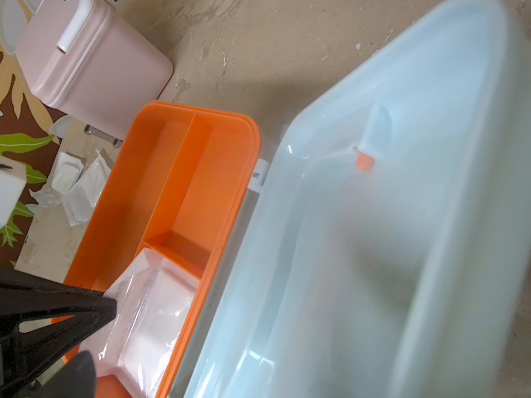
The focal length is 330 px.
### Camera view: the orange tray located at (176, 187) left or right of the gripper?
left

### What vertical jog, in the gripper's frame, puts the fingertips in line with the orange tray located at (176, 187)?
1.8in down

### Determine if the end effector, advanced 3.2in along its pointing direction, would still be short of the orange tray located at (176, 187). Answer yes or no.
yes

